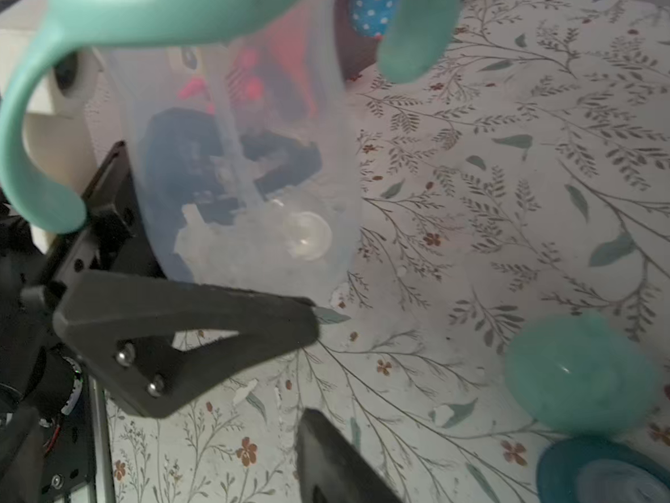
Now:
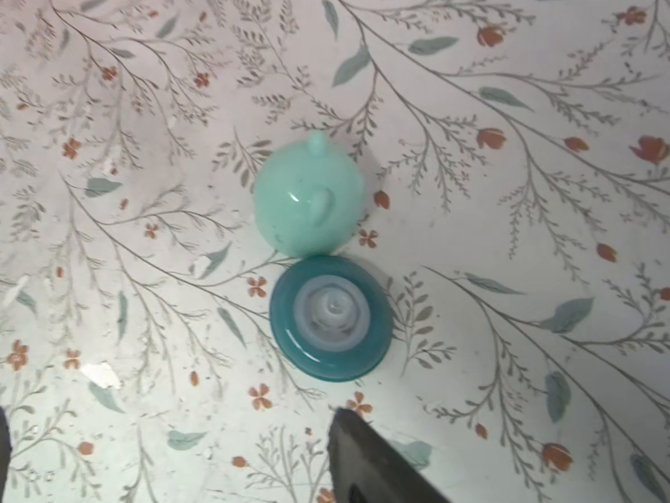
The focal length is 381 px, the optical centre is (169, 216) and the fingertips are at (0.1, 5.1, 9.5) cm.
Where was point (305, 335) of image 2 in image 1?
out of view
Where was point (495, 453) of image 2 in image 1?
out of view
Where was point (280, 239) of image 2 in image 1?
[547, 409]
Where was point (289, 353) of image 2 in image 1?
out of view
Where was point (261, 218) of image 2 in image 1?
[515, 382]
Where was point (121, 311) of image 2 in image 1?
[353, 438]
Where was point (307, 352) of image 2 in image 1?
out of view
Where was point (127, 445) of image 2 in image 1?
out of view
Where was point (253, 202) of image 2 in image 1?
[502, 364]
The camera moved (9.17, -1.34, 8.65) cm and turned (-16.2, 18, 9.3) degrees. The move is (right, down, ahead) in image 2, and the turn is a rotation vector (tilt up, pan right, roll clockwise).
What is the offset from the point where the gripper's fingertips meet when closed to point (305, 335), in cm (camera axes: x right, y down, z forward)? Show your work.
In image 1: out of view, so can't triangulate
Depth by eye ≈ 21.4 cm
Right of the camera ≈ 7.6 cm
Down from the camera ≈ 6.2 cm
Offset = (right, down, depth) - fingertips = (7.6, 6.2, 21.4) - (0.1, 5.1, 9.5) = (7.5, 1.1, 11.9) cm
Is that point where the fingertips would close? no
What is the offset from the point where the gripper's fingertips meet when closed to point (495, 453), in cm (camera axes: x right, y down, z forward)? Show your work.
In image 1: out of view, so can't triangulate
Depth by eye ≈ 19.3 cm
Right of the camera ≈ 16.6 cm
Down from the camera ≈ 11.3 cm
Offset = (right, down, depth) - fingertips = (16.6, 11.3, 19.3) - (0.1, 5.1, 9.5) = (16.5, 6.2, 9.8) cm
Is that point where the fingertips would close? no
